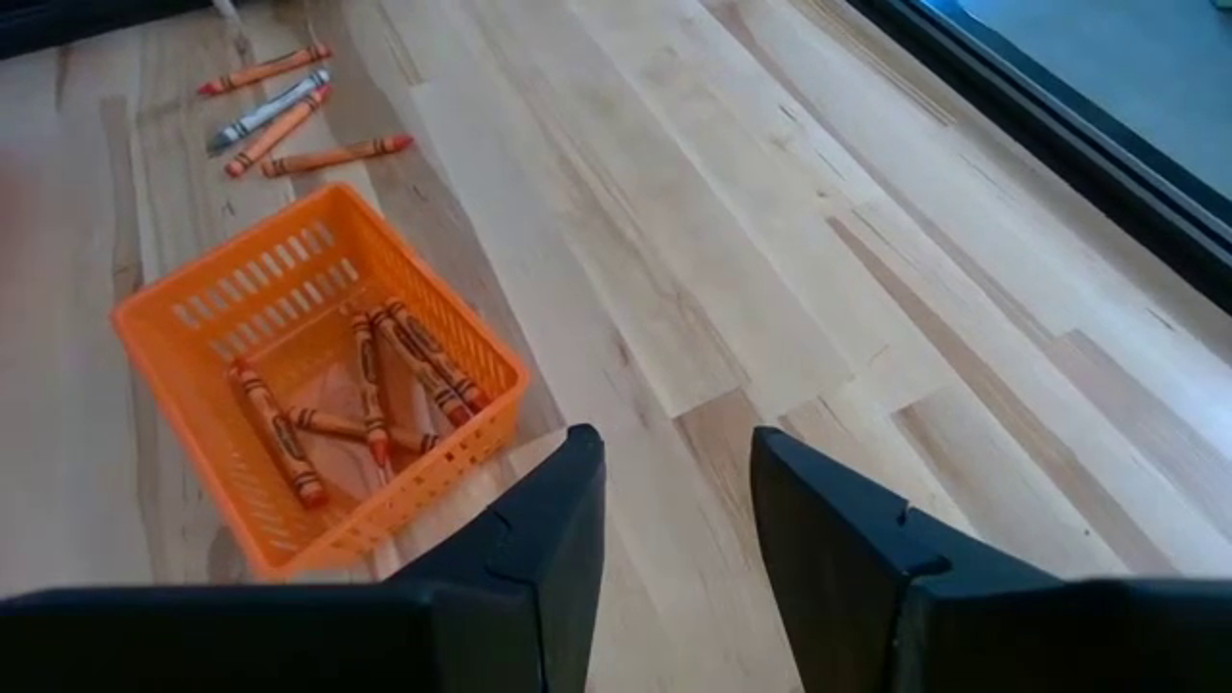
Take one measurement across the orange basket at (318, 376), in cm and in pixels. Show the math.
True span ≈ 11.2 cm
Edges: (193, 459), (462, 301)
Span in the image = √((462 − 193)² + (459 − 301)²) = 312 px
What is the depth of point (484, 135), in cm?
39.4
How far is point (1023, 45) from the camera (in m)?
1.829
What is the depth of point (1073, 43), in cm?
182.4
